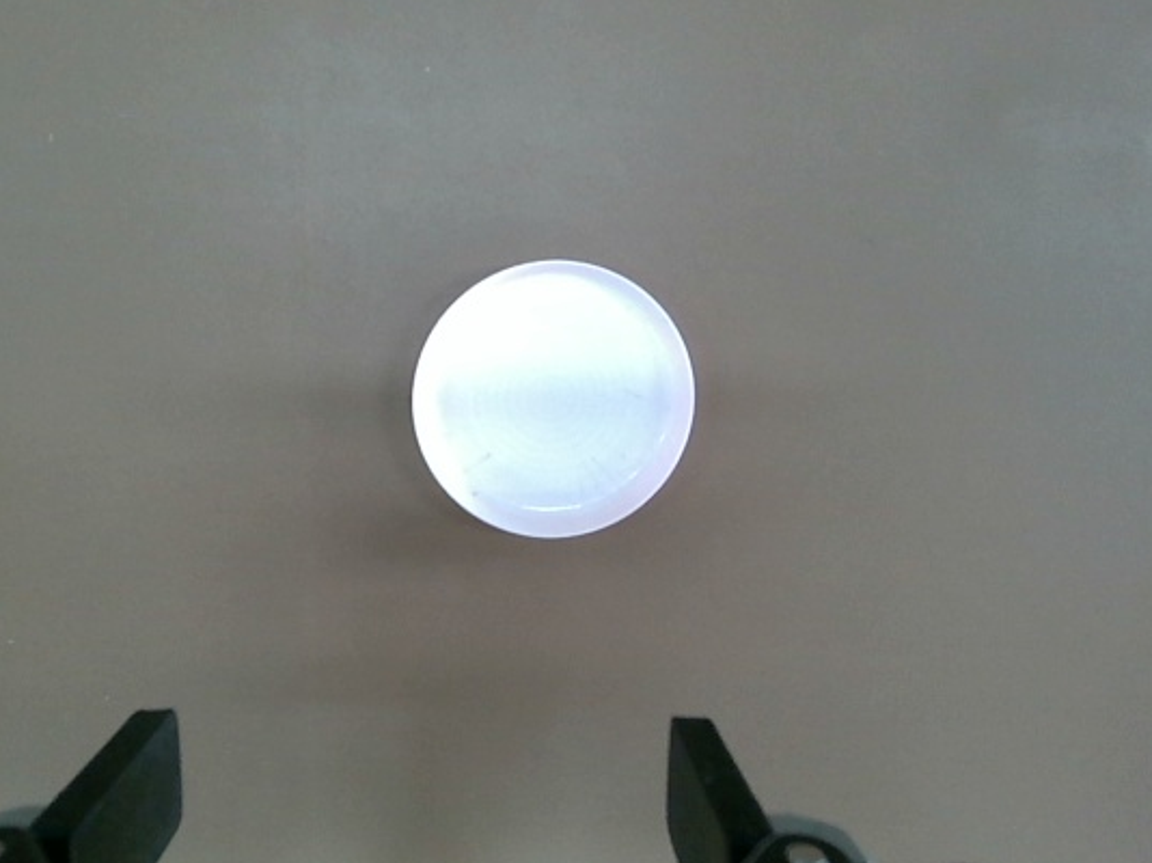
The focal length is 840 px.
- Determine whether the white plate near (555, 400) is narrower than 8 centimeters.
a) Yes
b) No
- b
